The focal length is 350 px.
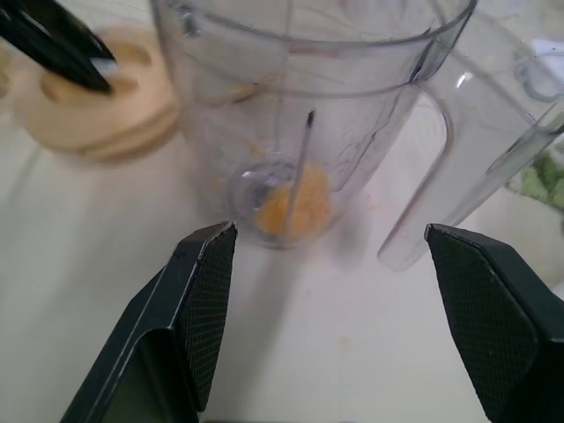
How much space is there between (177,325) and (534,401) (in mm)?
62

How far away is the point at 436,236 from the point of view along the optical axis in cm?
9.7

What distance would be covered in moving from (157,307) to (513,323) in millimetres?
63

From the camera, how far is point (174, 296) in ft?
0.20

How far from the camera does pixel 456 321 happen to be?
0.08 m

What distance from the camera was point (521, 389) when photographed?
0.197ft

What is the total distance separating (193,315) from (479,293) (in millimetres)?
59

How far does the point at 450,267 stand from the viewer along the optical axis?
8.7 cm

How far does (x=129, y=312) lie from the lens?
6.0 cm

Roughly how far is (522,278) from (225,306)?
65 millimetres

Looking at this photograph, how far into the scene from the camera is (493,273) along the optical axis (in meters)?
0.07

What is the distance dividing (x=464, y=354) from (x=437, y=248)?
28 millimetres

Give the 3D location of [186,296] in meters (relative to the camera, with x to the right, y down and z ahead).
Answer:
(-0.016, 0.015, 0.063)

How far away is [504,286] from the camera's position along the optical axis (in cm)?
6.5

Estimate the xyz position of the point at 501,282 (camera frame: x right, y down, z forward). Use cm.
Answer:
(4.3, 1.4, 6.6)

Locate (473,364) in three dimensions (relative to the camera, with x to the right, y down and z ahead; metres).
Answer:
(0.042, 0.033, 0.075)

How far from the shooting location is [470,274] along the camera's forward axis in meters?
0.08
